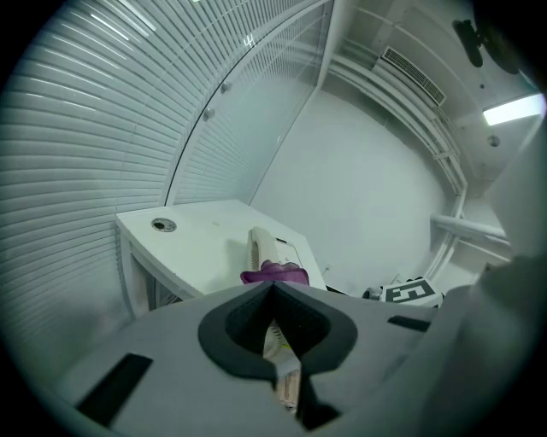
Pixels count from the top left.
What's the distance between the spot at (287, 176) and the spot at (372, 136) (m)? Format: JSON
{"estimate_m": 1.32}

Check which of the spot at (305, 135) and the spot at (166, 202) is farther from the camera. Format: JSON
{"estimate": "spot at (305, 135)"}

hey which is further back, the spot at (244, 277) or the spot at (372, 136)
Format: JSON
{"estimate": "spot at (372, 136)"}

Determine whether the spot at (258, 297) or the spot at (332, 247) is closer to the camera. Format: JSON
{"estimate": "spot at (258, 297)"}

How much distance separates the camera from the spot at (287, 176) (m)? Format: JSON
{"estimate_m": 1.39}

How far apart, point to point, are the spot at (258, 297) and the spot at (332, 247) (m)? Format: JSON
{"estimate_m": 1.65}

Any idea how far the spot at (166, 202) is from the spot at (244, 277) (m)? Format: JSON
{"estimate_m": 0.40}

